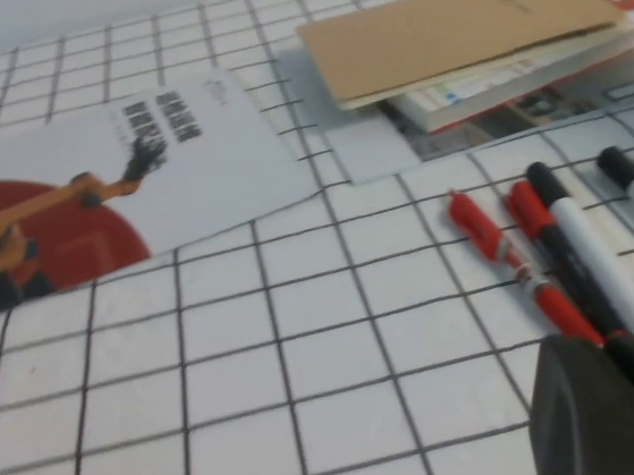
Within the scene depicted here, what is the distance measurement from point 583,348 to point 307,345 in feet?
0.756

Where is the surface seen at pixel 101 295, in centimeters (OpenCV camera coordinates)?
(-11.7, 3.2, 37.7)

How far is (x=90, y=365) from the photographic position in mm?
339

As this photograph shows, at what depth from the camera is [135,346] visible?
13.57 inches

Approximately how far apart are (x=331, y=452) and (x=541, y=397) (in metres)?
0.190

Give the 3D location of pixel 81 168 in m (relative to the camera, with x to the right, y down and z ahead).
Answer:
(-0.160, -0.047, 0.471)

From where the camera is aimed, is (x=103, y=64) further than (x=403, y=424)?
Yes

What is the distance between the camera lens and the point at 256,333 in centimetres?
34.0

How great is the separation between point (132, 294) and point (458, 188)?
0.642 feet

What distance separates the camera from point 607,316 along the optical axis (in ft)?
1.002

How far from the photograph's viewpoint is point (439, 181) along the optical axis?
1.354 ft

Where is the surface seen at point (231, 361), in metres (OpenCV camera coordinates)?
(-0.041, 0.059, 0.329)

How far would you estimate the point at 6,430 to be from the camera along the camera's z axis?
1.036 feet

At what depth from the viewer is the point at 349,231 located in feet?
1.278

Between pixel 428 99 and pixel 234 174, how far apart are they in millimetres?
134

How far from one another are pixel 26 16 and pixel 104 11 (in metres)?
0.071

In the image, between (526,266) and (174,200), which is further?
(174,200)

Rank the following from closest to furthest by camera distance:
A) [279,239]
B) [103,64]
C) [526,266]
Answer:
1. [526,266]
2. [279,239]
3. [103,64]

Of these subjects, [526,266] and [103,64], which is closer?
[526,266]

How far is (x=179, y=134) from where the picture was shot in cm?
49.0

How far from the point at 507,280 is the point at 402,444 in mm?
107

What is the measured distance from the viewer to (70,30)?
679 millimetres

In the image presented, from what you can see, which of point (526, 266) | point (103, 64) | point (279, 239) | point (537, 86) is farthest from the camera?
point (103, 64)
